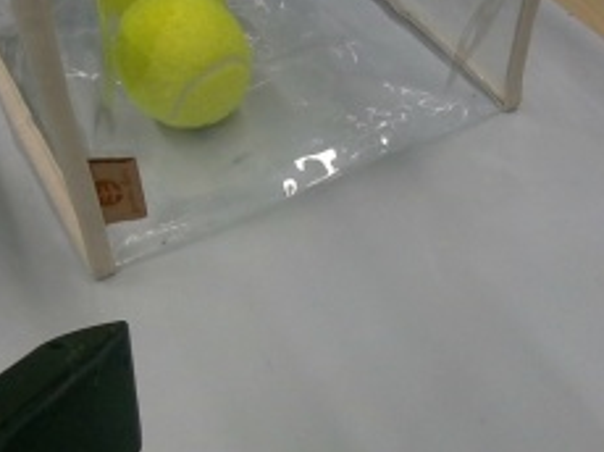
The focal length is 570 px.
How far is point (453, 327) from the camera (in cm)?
25.5
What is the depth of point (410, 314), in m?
0.258
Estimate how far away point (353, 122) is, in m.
0.322
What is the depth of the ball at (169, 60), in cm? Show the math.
Physical span ≈ 6.2 cm
Edges: (119, 60), (250, 60)
Span in the image = 250 − 119 = 131 px
Distance from the camera = focal length × physical span / span in the image = 570 × 6.2 / 131 = 27.0 cm
